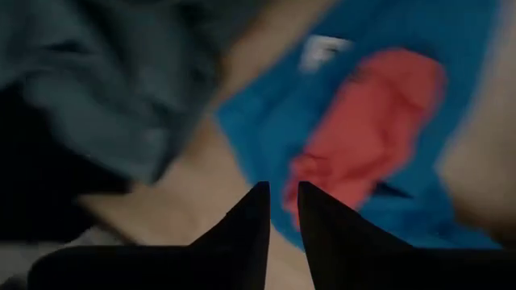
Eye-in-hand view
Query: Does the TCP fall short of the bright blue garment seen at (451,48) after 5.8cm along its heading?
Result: yes
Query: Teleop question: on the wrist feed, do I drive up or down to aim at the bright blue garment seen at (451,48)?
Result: up
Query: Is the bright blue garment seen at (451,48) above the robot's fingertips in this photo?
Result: yes
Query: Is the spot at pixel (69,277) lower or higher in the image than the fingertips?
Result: lower
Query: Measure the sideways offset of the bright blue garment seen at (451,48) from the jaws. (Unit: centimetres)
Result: 10.8 right
